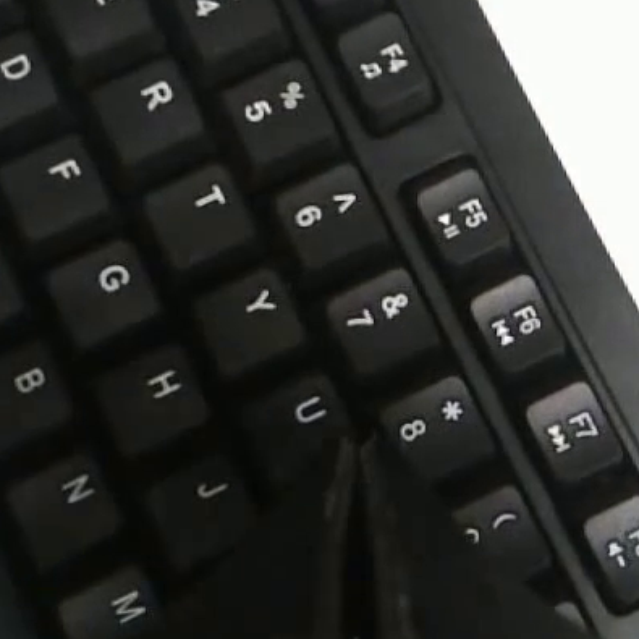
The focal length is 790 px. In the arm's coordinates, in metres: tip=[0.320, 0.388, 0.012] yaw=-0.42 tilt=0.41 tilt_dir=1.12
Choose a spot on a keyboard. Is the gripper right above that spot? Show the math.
Keyboard: pixel (183, 225)
Spot straight below the gripper: (355, 534)
Error right in the picture ≈ -0.028 m
Error up in the picture ≈ 0.049 m
Picture right, in the arm's axes = (cos(yaw), sin(yaw)) = (cos(-0.42), sin(-0.42)) = (0.913, -0.408)
Picture up, in the arm's axes = (-sin(yaw), cos(yaw)) = (0.408, 0.913)
Move = error right × picture right + error up × picture up = -0.028 × (0.913, -0.408) + 0.049 × (0.408, 0.913) = (-0.006, 0.056) m
Goal = tip + move = (0.320, 0.388) + (-0.006, 0.056) = (0.314, 0.444) m
Length of the move = √((-0.006)² + 0.056²) = 0.056 m
Lined up (within 0.02 m)? 0.056 ≥ 0.02, so no
